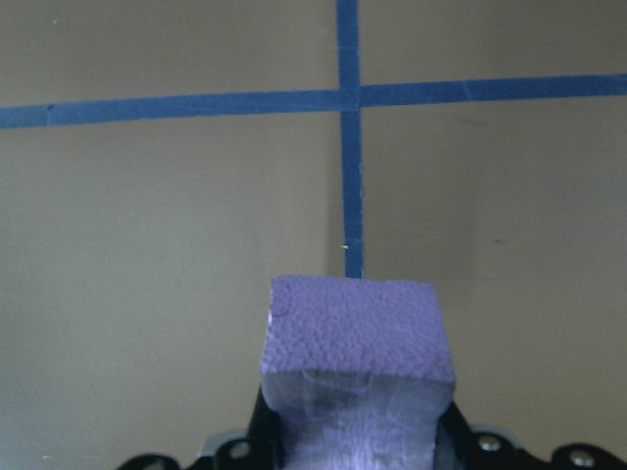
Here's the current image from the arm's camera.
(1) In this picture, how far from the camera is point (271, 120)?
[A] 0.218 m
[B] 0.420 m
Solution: A
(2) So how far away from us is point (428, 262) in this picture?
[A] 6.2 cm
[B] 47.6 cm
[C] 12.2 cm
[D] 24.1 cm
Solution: D
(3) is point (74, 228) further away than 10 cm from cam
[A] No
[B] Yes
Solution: B
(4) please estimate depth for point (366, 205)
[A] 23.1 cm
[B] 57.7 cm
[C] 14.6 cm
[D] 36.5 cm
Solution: A
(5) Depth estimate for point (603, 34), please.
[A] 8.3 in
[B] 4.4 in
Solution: A
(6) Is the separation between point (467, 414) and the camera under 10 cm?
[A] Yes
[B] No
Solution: B
